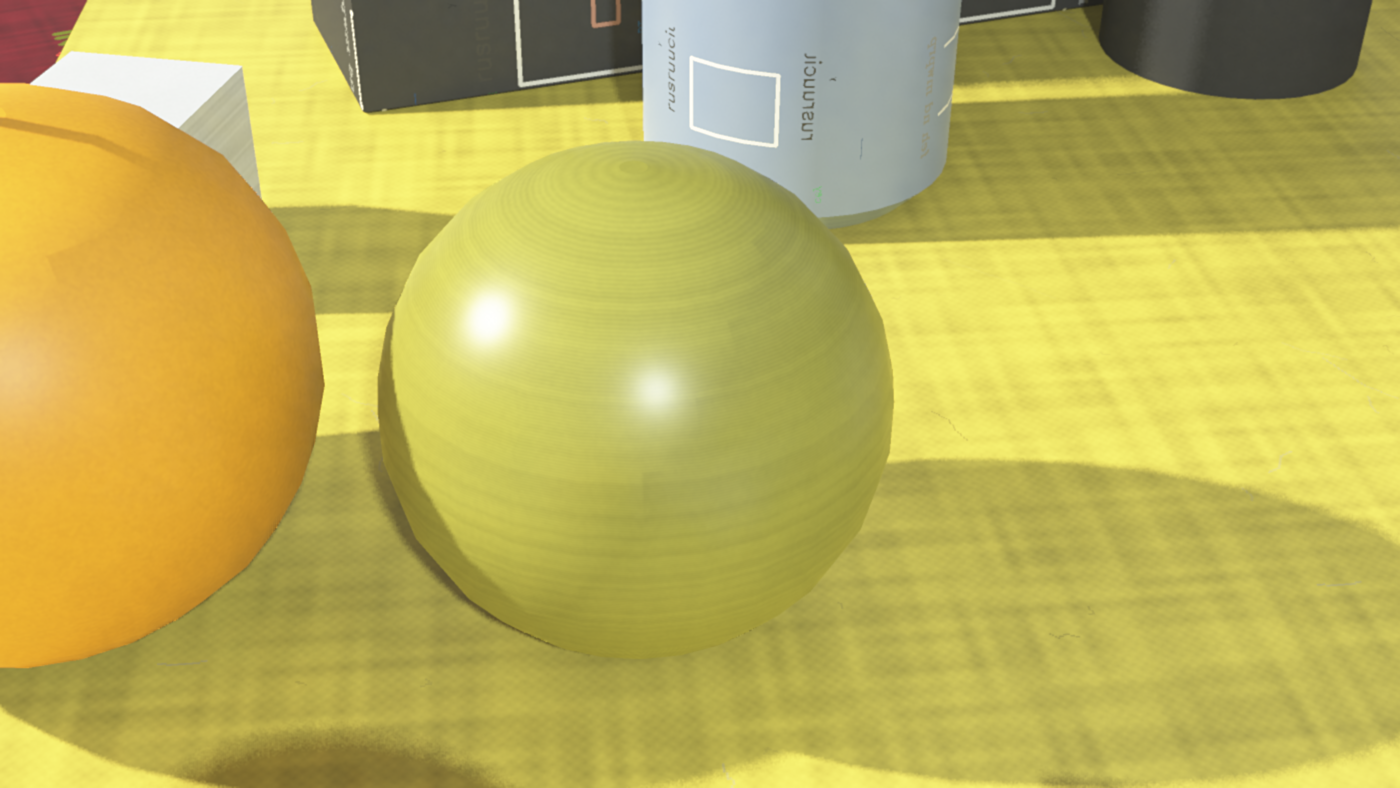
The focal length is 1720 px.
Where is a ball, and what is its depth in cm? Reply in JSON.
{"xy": [635, 399], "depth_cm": 19.1}
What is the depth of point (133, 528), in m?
0.200
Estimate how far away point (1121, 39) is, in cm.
40.0
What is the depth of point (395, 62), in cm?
37.3
